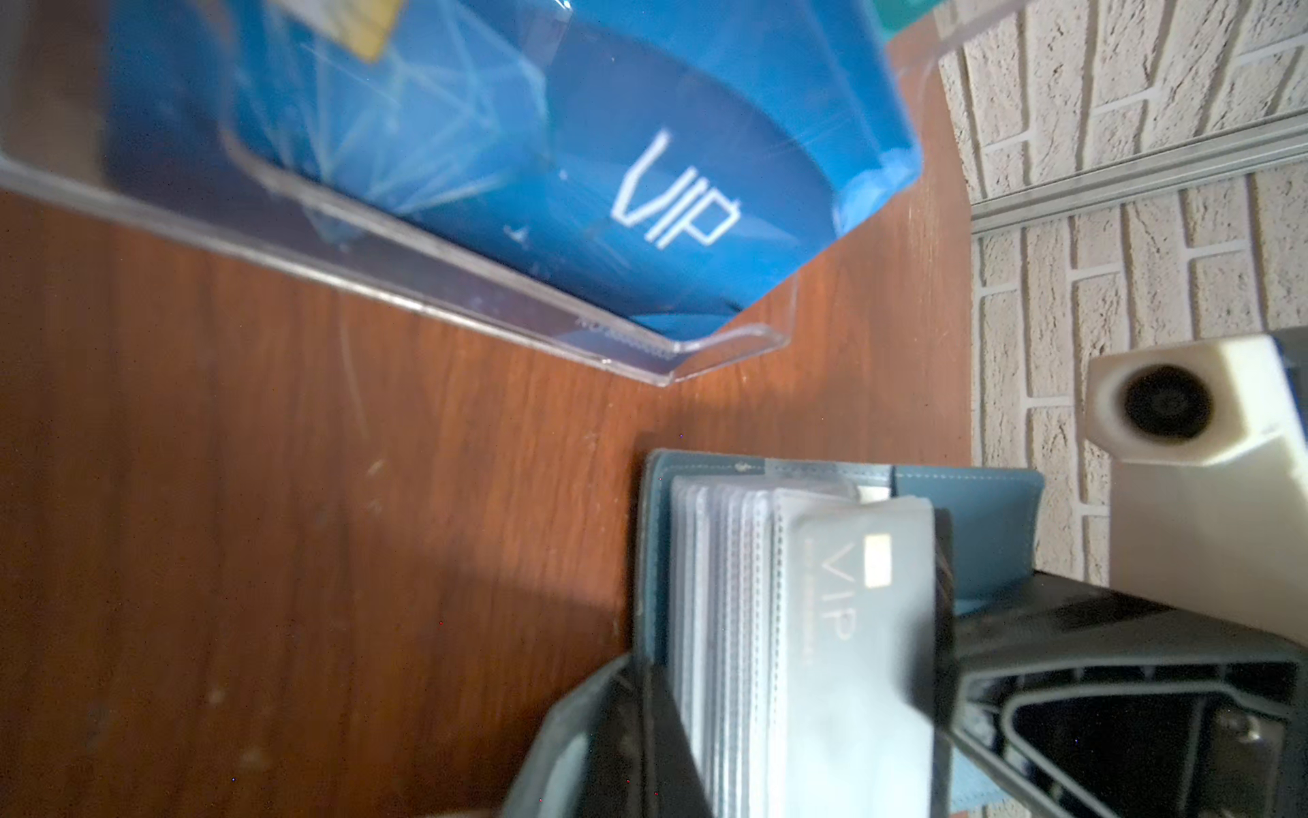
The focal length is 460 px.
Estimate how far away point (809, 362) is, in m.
0.18
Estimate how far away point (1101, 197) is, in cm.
55.3
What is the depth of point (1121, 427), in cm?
13.9
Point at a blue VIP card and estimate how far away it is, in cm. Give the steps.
Pixel: (647, 155)
Opposite edges: (117, 170), (919, 170)
Apparent size = 919 - 117 = 802 px
Actual size ~ 9.9 cm
Distance from the camera = focal length * actual size / apparent size = 460 * 9.9 / 802 = 5.7 cm
